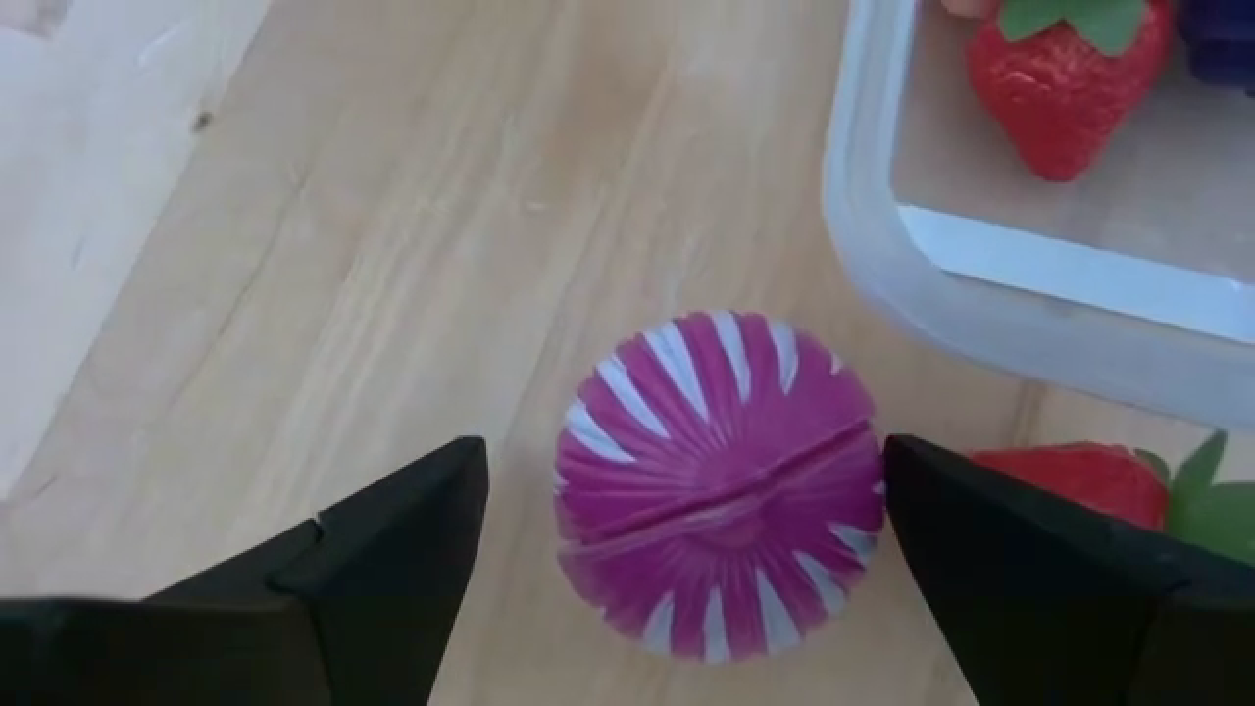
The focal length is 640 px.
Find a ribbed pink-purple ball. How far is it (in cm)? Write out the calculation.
Location: (716, 487)
Edges: (720, 312), (720, 661)
Span in the image = 661 − 312 = 349 px
Physical span ≈ 5.2 cm
Depth = focal length × physical span / span in the image = 640 × 5.2 / 349 = 9.5 cm
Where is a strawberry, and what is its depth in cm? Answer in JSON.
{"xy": [1099, 481], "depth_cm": 10.3}
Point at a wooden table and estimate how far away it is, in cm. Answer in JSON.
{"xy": [353, 255], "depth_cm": 13.8}
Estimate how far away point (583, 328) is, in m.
0.134
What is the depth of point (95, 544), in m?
0.130
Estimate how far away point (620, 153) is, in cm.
14.0
